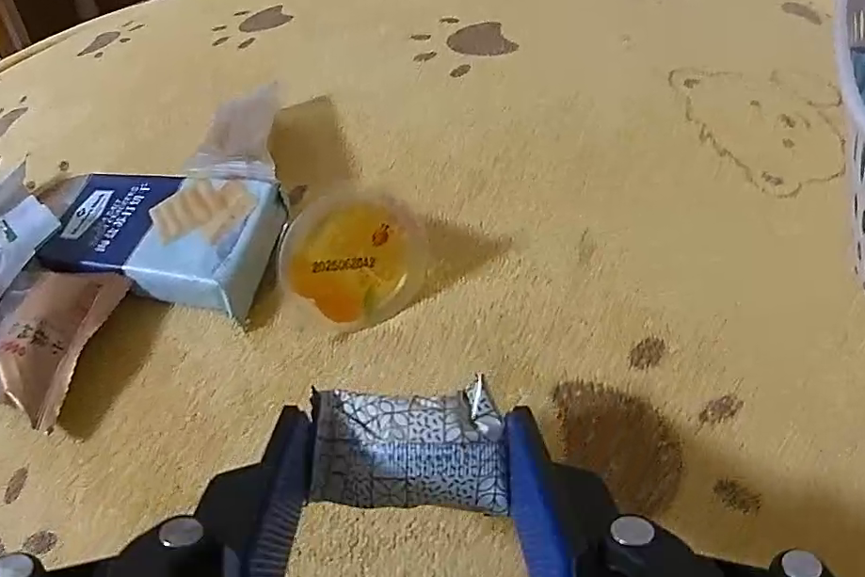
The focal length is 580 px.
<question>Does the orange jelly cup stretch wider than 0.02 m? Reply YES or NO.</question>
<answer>YES</answer>
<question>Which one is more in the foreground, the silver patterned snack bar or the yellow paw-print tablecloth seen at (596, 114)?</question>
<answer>Of the silver patterned snack bar and the yellow paw-print tablecloth, the shallower in depth is the silver patterned snack bar.</answer>
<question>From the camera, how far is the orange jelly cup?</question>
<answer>The orange jelly cup is at a depth of 0.171 m.</answer>
